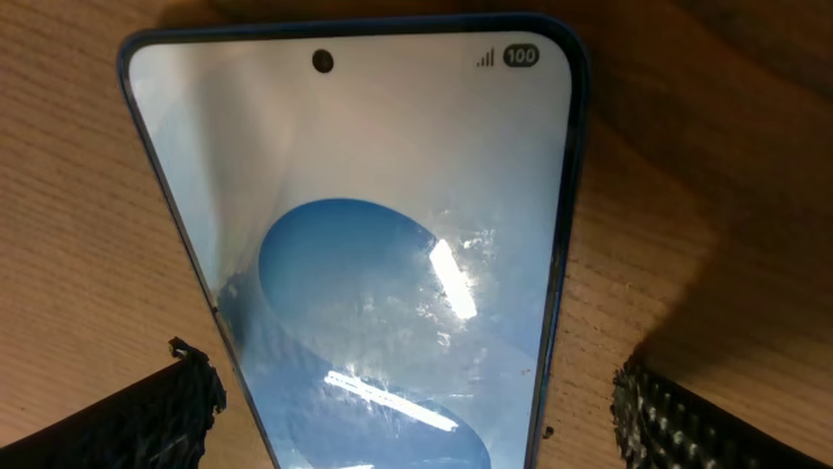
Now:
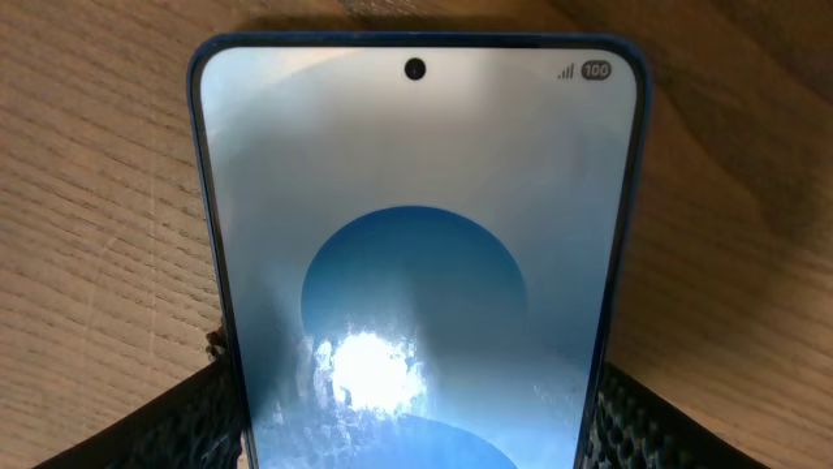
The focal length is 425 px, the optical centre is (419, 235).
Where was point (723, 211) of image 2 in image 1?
[649, 206]
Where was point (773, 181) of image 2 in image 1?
[710, 173]
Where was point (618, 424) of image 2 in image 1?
on the gripper
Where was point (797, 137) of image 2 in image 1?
[739, 122]
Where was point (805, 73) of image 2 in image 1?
[747, 45]
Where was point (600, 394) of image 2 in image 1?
on the gripper
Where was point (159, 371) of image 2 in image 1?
[143, 336]
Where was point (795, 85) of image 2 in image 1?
[735, 60]
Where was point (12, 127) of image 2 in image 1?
out of view
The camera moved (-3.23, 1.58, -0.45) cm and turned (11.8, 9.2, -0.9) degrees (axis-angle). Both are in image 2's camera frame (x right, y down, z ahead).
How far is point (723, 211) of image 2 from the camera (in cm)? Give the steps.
In image 1: (649, 206)
Lens distortion: small
Without the rotation = (649, 206) rotated by (-11.8, -9.2, 0.9) degrees = (568, 296)
Disparity in x = 568 - 723 = -155 px
Pixels from centre = 568 - 419 = 149 px
Depth = (focal length * move right - pixels from centre * move ahead) / disparity = (425 * (-3.23) - 149 * (-0.45)) / (-155) = (-1372.75 - (-67.05)) / (-155) = -1305.7 / (-155) = 8.4 cm
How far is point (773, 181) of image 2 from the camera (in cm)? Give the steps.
In image 1: (710, 173)
Lens distortion: small
Without the rotation = (710, 173) rotated by (-11.8, -9.2, 0.9) degrees = (617, 266)
Disparity in x = 617 - 773 = -156 px
Pixels from centre = 617 - 419 = 198 px
Depth = (focal length * move right - pixels from centre * move ahead) / disparity = (425 * (-3.23) - 198 * (-0.45)) / (-156) = (-1372.75 - (-89.1)) / (-156) = -1283.65 / (-156) = 8.2 cm
